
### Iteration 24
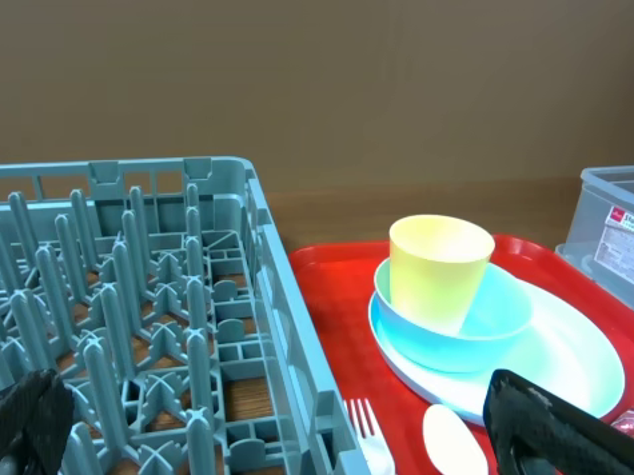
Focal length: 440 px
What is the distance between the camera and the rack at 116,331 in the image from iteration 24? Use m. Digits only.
0.282

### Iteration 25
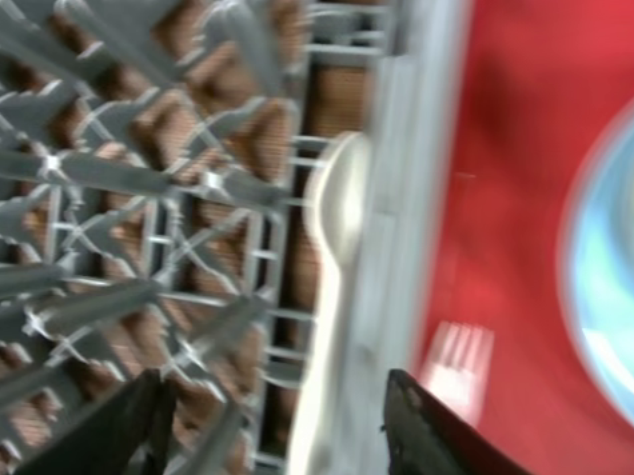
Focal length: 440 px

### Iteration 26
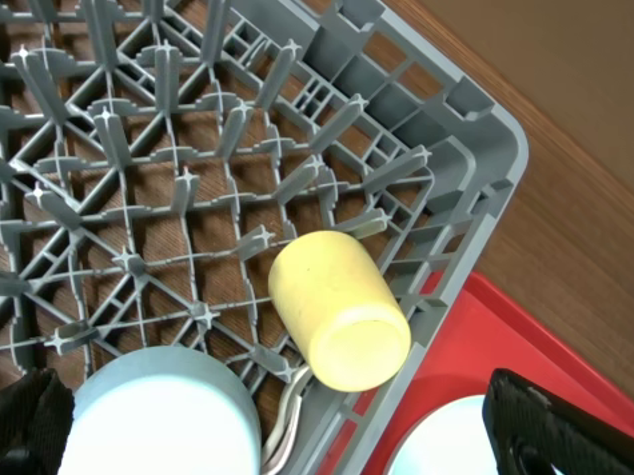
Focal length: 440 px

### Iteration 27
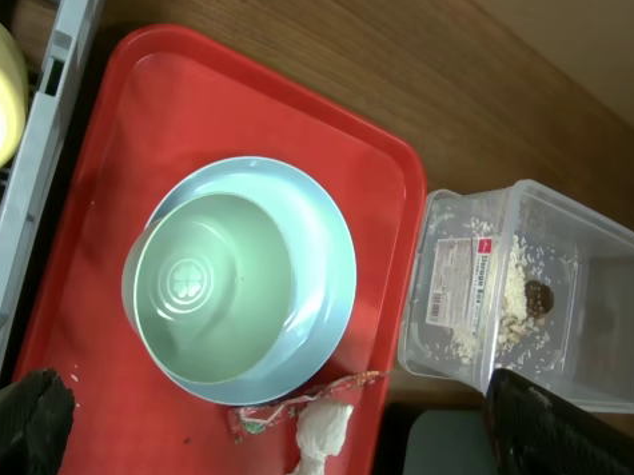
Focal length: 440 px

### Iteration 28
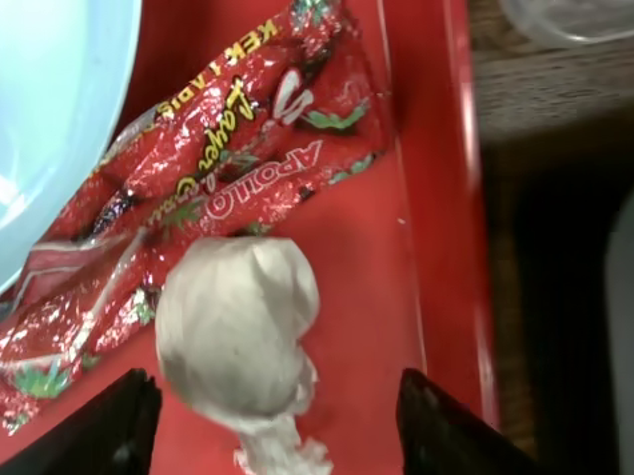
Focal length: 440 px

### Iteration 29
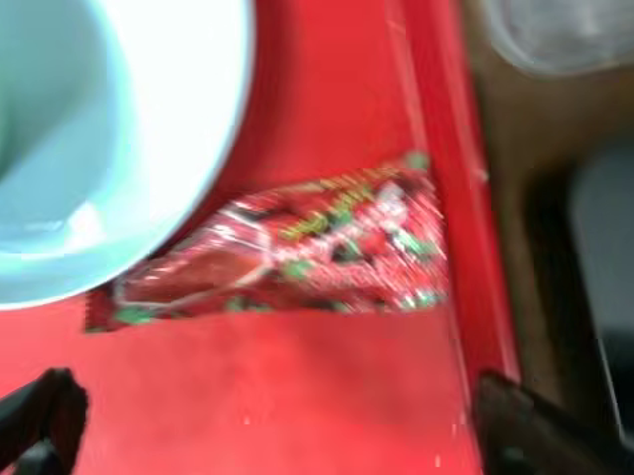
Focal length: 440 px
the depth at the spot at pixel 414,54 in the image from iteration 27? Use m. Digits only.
0.441
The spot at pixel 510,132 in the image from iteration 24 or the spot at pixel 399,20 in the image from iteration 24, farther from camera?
spot at pixel 510,132 in the image from iteration 24
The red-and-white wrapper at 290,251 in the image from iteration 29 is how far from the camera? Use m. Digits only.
0.162
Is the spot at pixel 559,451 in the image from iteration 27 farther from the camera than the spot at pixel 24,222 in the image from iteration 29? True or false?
False.
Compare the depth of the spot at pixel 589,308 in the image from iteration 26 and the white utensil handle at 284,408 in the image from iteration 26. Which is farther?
spot at pixel 589,308 in the image from iteration 26
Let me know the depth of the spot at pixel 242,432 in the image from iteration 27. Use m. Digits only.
0.336
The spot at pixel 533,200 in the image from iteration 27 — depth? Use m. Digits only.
0.397
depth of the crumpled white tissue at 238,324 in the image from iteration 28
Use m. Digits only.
0.101
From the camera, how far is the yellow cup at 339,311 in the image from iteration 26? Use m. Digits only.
0.225
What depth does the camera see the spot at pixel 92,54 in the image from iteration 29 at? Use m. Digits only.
0.155
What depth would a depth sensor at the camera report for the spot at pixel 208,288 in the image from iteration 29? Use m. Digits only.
0.165
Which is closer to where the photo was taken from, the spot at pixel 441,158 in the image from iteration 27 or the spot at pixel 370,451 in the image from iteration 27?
spot at pixel 370,451 in the image from iteration 27
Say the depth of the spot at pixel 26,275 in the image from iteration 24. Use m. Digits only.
0.381
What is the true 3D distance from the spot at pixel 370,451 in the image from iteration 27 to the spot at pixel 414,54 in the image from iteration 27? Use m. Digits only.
0.382
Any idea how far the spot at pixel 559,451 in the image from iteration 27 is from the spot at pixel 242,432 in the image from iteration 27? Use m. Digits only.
0.303
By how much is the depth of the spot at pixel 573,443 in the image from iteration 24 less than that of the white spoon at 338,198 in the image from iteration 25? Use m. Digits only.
0.108
